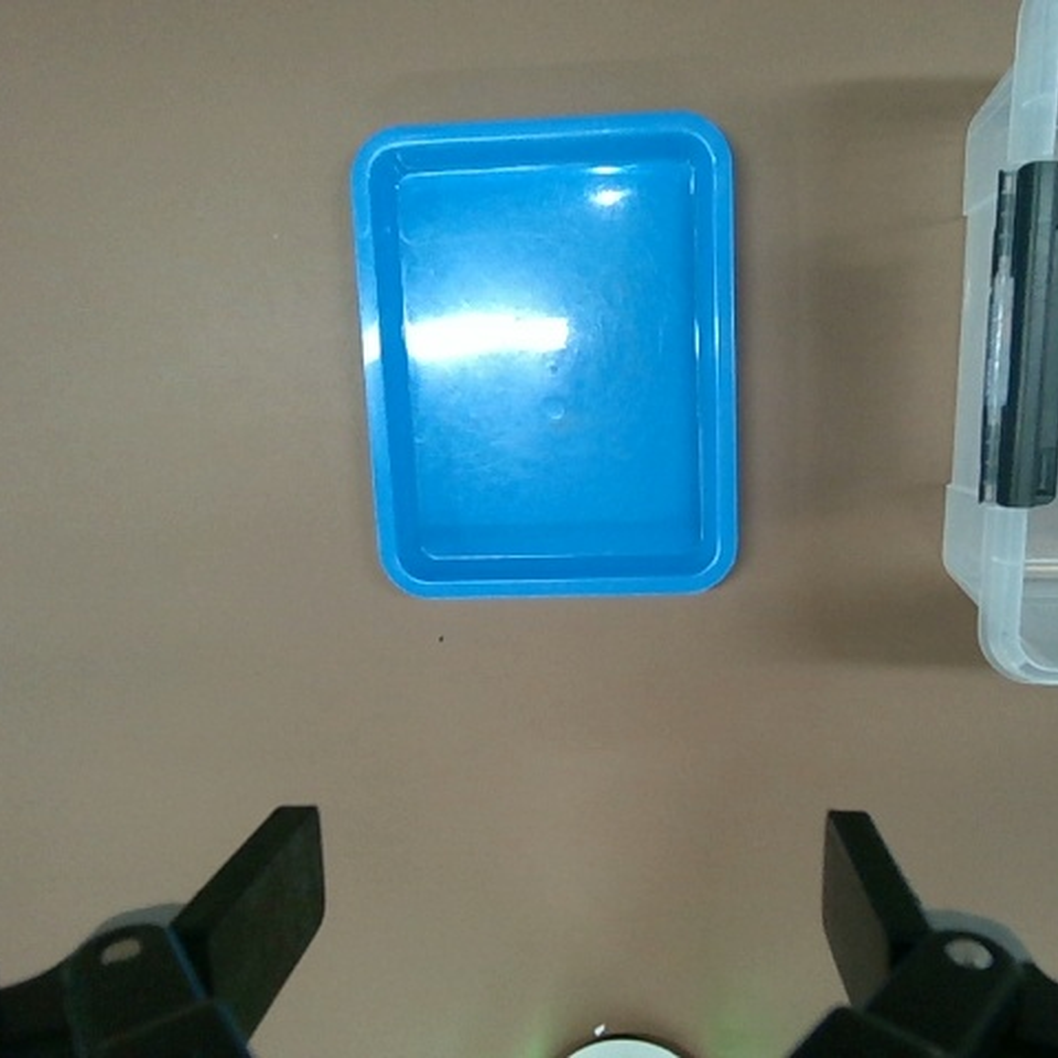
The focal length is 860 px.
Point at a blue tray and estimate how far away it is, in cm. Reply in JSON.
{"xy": [547, 258], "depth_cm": 61.6}
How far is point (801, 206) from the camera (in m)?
0.603
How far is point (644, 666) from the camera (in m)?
0.664
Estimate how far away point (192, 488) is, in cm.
65.7
